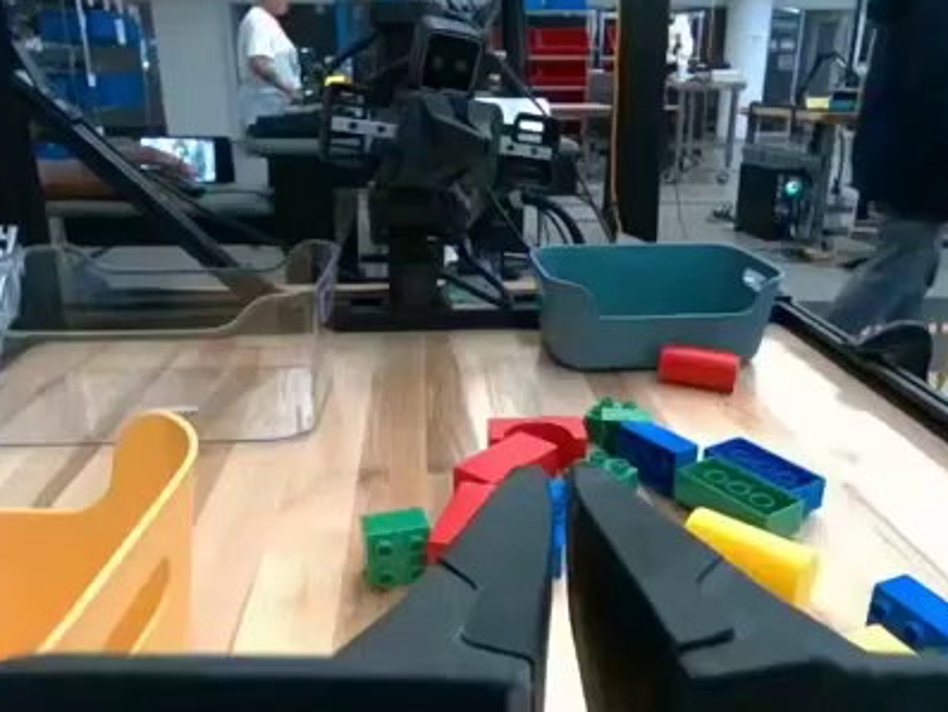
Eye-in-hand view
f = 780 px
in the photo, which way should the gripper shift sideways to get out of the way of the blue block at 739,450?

Left.

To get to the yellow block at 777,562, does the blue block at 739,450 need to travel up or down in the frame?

Down.

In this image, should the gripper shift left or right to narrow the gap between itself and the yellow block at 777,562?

Right.

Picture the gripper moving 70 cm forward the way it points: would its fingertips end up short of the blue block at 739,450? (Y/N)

N.

